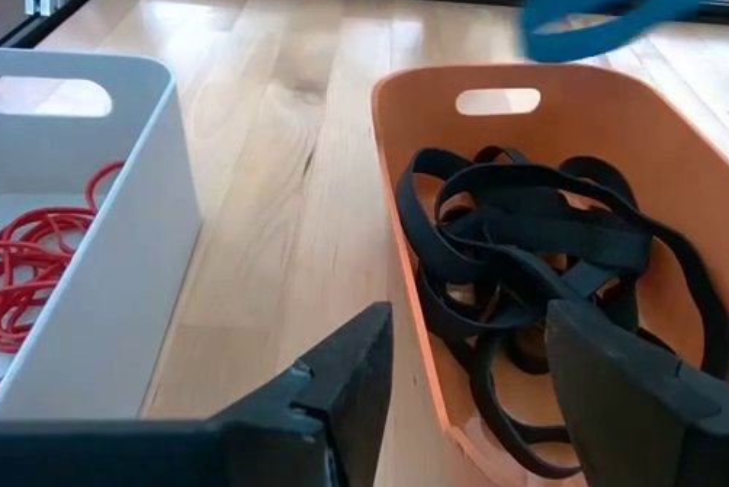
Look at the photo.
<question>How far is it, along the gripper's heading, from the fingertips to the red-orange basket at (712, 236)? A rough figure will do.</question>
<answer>10 cm.</answer>
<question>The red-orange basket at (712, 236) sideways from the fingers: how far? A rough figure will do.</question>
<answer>Right by 12 cm.</answer>
